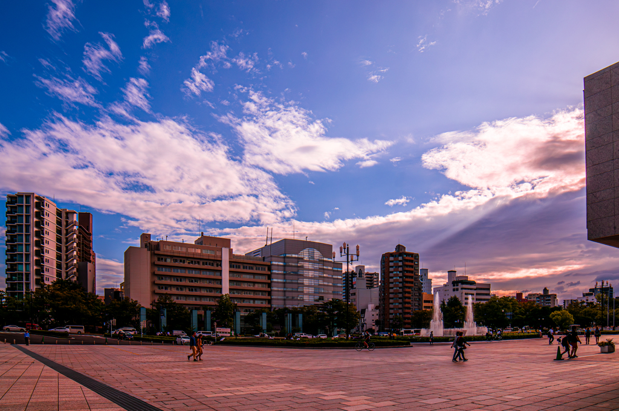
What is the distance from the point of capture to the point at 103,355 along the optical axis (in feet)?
99.1

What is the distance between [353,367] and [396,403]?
1015cm

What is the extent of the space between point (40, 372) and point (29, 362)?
227 inches

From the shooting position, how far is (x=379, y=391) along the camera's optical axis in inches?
563

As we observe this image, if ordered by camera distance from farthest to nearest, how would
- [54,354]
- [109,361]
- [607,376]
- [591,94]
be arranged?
[54,354] > [109,361] > [591,94] > [607,376]

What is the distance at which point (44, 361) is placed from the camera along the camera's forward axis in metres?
24.5

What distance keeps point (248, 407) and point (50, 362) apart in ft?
59.1

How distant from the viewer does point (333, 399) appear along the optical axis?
12836mm

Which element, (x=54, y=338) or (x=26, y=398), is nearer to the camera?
(x=26, y=398)

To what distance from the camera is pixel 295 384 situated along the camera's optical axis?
52.5 ft

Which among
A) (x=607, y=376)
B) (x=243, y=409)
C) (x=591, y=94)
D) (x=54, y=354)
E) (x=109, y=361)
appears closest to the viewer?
(x=243, y=409)

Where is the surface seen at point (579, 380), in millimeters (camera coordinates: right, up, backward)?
(10960, -7106, -16594)

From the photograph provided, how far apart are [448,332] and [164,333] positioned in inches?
1890

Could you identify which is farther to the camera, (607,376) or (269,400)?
(607,376)

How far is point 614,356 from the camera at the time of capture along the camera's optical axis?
26.7 meters

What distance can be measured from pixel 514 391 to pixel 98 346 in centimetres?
4012

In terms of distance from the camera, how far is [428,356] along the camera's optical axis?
1163 inches

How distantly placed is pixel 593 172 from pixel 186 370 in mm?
22686

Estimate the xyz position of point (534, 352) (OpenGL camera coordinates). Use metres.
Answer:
(18.19, -11.92, -33.09)

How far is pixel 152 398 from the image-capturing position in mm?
12852

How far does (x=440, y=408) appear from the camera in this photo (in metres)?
11.6

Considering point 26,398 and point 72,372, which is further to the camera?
point 72,372

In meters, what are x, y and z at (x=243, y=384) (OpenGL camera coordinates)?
(-2.55, -6.98, -15.91)
